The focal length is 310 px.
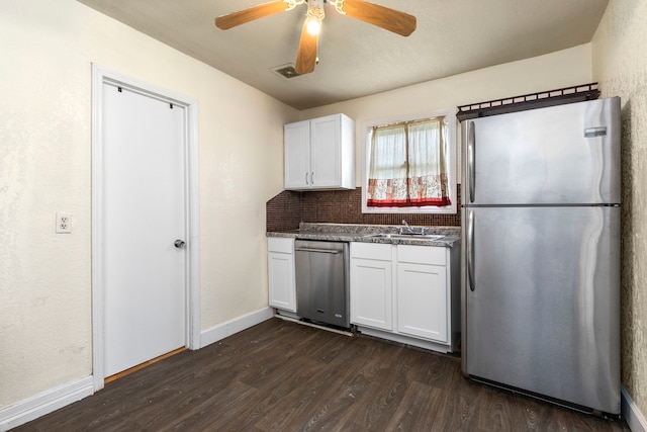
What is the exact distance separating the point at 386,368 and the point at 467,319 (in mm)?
712

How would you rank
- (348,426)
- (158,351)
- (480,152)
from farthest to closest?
1. (158,351)
2. (480,152)
3. (348,426)

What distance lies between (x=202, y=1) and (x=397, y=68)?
1.71 metres

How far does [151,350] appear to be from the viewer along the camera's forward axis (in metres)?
2.43

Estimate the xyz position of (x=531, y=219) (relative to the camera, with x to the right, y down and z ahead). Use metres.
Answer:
(1.25, 0.02, 1.87)

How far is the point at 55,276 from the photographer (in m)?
1.87

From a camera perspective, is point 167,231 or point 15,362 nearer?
point 15,362

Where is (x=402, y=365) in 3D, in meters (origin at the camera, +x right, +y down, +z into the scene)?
(0.61, 1.15, 2.37)

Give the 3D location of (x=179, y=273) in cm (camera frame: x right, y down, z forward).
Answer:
(-122, 49, 263)

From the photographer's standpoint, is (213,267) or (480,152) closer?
(480,152)

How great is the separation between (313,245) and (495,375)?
1.82 m

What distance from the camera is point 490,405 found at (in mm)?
1872

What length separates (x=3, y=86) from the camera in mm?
1670

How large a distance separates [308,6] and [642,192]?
197 cm

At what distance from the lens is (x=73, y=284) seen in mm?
1944

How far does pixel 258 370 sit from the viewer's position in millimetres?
2303

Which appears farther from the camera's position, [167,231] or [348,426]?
[167,231]

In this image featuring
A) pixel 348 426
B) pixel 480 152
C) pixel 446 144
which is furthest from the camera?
pixel 446 144

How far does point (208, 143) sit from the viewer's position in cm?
281

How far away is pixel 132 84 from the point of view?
2.24 metres

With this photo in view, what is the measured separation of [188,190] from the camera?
2.66 metres

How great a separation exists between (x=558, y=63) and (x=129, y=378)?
4136 millimetres

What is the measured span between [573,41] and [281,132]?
9.24 ft
